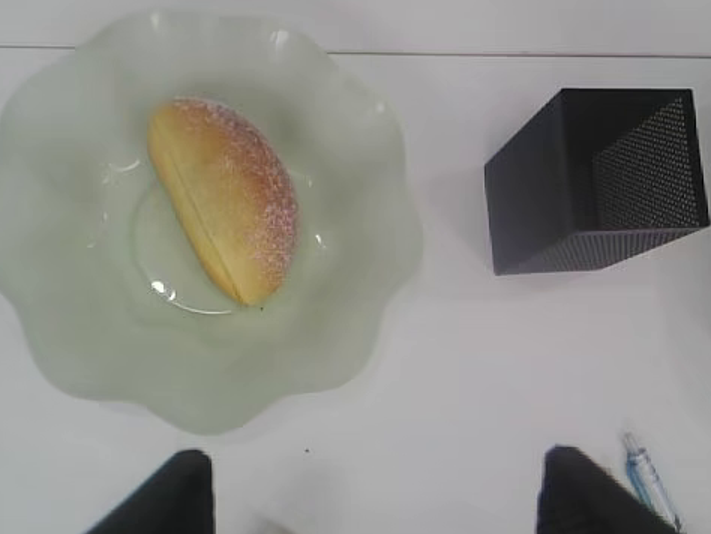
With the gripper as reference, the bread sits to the left.
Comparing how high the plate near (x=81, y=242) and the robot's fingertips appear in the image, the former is higher.
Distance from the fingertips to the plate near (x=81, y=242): 12.8 in.
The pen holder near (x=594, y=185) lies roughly 15.2 in from the fingertips.
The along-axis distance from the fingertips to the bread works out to 10.4 in.
